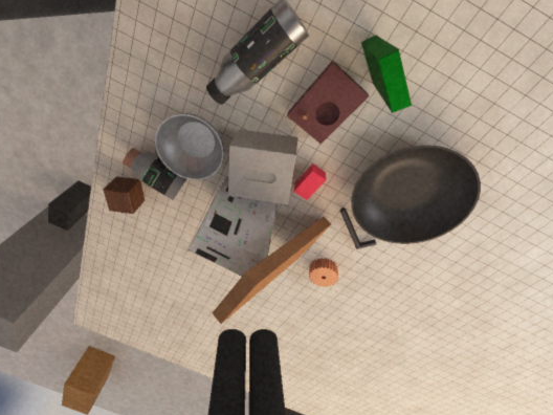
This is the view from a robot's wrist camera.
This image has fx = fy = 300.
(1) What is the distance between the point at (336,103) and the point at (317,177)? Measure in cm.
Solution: 10.4cm
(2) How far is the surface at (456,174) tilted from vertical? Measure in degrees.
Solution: 52°
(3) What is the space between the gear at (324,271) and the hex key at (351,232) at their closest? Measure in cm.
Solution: 5.0cm
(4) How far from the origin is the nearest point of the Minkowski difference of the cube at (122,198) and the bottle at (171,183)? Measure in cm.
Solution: 2.4cm
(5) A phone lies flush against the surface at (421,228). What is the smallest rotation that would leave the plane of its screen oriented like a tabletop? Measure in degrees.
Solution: 45°
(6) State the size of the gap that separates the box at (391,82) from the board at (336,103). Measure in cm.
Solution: 1.1cm
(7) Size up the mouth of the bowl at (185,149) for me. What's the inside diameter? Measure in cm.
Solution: 9.5cm
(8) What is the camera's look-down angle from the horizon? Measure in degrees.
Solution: 54°
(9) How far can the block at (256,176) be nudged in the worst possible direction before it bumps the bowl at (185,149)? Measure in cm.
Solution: 1.3cm
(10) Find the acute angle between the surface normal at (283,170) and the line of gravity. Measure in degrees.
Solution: 0°
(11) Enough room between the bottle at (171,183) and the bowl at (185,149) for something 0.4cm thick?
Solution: yep
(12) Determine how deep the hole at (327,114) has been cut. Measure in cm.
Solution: 1.1cm
